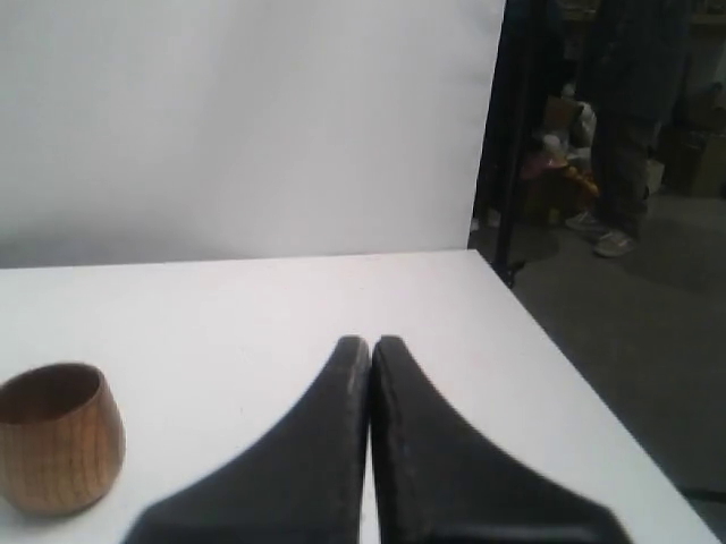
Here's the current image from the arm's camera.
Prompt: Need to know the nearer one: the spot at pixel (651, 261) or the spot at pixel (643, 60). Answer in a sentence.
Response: Pretty sure it's the spot at pixel (643, 60).

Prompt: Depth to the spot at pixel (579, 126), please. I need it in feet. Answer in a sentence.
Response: It's 10.9 ft away.

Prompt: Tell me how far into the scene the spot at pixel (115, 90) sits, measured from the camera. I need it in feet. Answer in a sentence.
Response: I'd say 2.1 ft.

